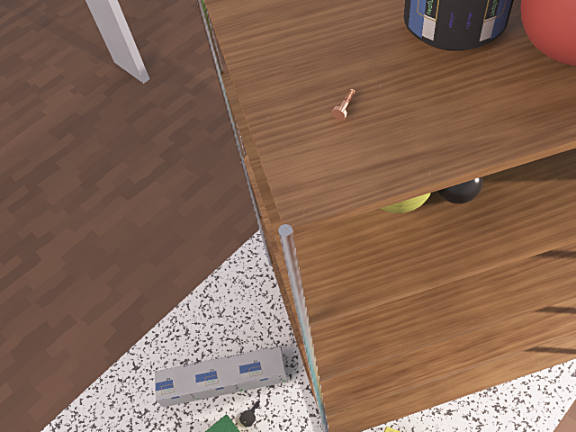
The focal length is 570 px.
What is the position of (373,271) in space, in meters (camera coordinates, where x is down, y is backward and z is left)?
(0.046, -0.471, -0.071)

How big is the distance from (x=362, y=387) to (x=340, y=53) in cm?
45.1

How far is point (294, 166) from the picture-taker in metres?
0.355

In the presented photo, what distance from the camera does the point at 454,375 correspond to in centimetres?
84.7

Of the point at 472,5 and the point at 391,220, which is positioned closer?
the point at 472,5

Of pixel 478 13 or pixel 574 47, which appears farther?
pixel 478 13

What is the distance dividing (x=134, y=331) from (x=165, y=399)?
0.932m

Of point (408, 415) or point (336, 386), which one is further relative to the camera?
point (408, 415)

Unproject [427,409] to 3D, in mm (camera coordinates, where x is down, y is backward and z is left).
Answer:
(285, -832, -206)

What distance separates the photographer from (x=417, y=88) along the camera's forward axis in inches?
14.98

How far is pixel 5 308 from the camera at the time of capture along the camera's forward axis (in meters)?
1.818

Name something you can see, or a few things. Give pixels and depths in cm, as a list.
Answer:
- key (249, 416): 85.0 cm
- box (220, 376): 85.1 cm
- bolt (340, 110): 36.5 cm

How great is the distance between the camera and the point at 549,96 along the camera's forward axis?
0.365 m

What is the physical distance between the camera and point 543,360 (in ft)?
2.777

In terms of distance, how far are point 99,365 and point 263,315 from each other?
94.4 cm

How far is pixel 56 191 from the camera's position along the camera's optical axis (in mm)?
2063

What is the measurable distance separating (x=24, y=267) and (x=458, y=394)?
1556mm

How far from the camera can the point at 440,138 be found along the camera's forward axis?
355 millimetres
